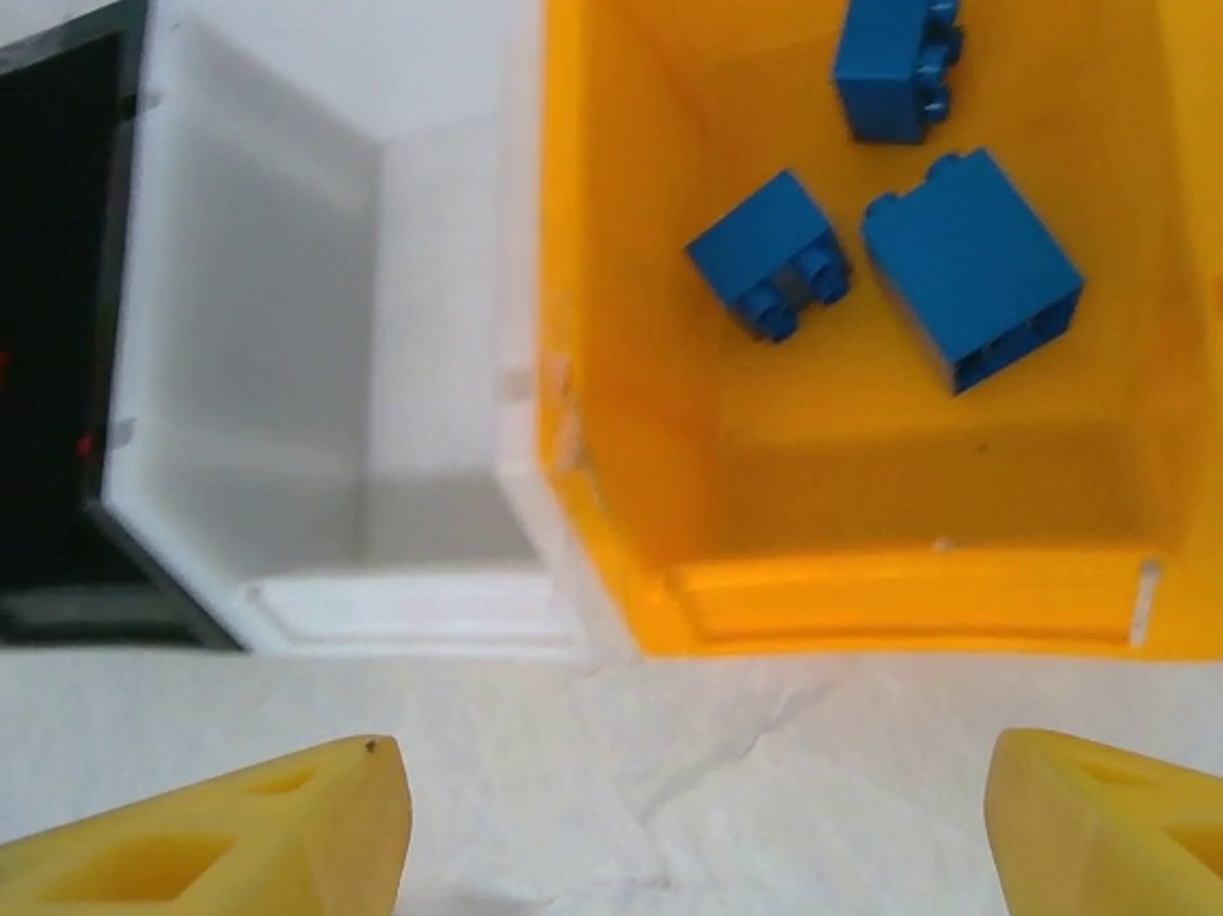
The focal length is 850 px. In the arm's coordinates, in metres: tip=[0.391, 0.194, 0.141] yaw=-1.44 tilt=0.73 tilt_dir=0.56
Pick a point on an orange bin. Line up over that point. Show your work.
Orange bin: pixel (908, 603)
Spot straight below the gripper: (870, 693)
Offset right in the image ≈ 0.015 m
Offset up in the image ≈ 0.021 m
Image right, in the arm's axes = (cos(yaw), sin(yaw)) = (cos(-1.44), sin(-1.44)) = (0.130, -0.991)
Image up, in the arm's axes = (-sin(yaw), cos(yaw)) = (0.991, 0.130)
Move = offset right · image right + offset up · image up = 0.015 · (0.130, -0.991) + 0.021 · (0.991, 0.130) = (0.023, -0.012) m
Goal = tip + move = (0.391, 0.194) + (0.023, -0.012) = (0.414, 0.182) m
Length of the move = √(0.023² + (-0.012)²) = 0.026 m
Lined up already (within 0.02 m)? 0.026 ≥ 0.02, so no
